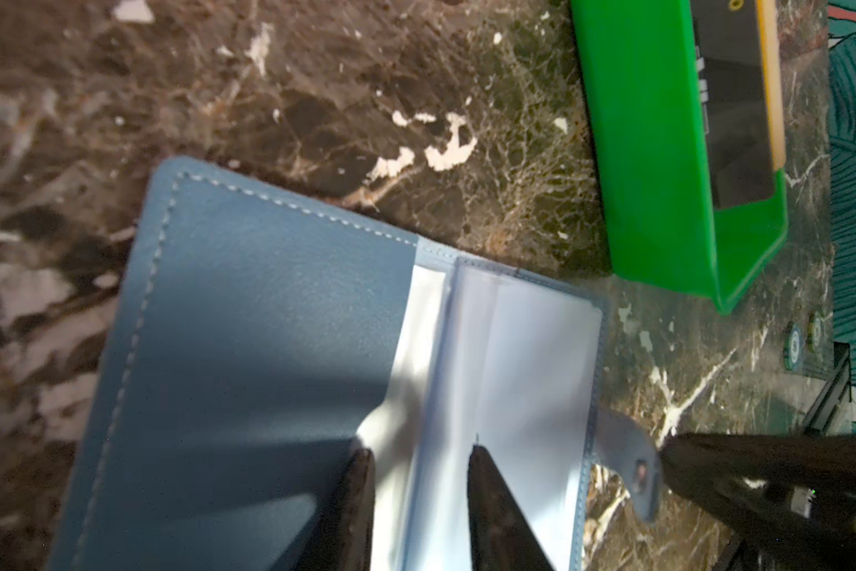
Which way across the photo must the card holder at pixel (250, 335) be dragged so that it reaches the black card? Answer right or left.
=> right
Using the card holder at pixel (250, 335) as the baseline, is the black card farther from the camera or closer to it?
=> farther
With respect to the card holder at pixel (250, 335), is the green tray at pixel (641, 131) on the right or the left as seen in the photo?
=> right
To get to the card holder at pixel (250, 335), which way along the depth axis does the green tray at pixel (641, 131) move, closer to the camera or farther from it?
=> closer
